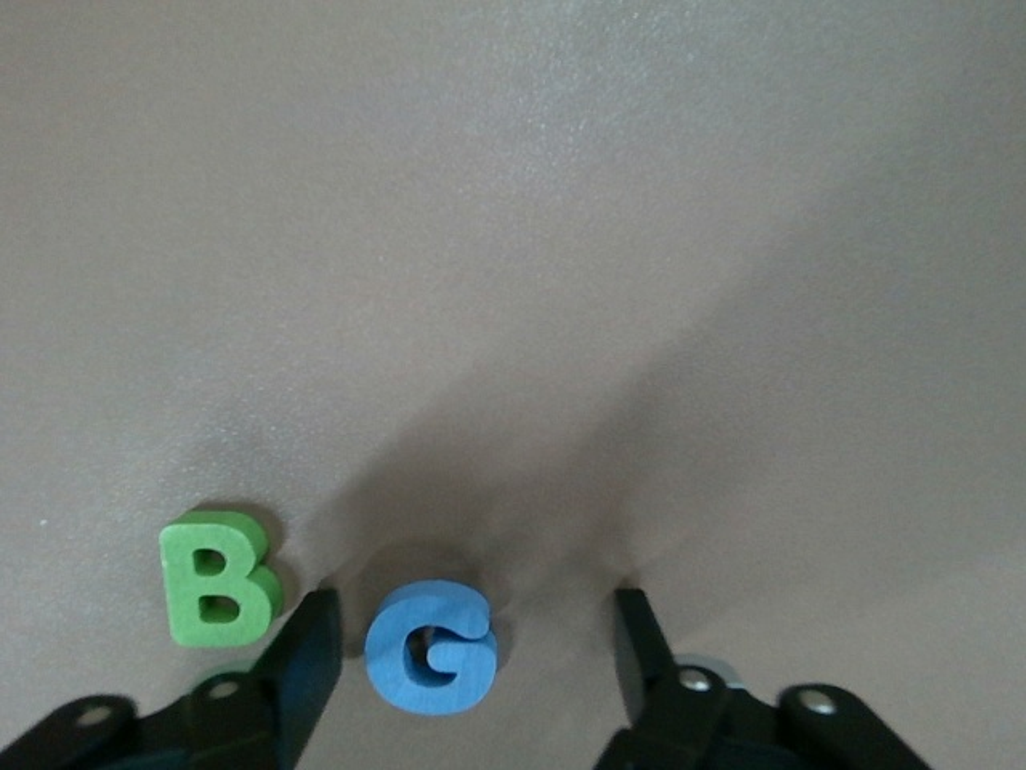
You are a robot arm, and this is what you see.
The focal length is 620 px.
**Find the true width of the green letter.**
23 mm.

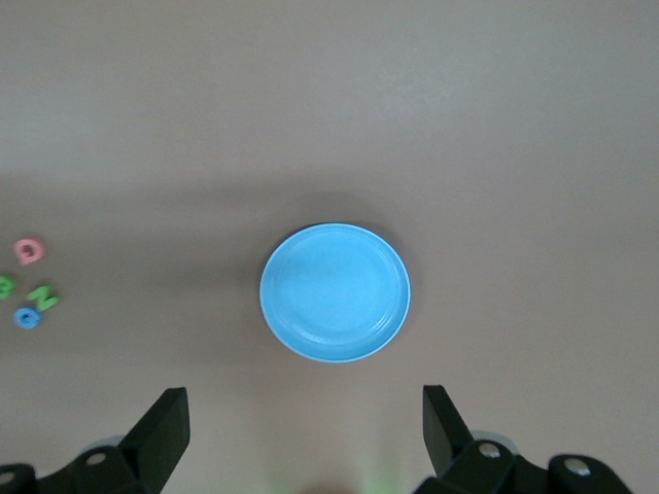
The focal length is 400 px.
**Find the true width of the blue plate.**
197 mm.

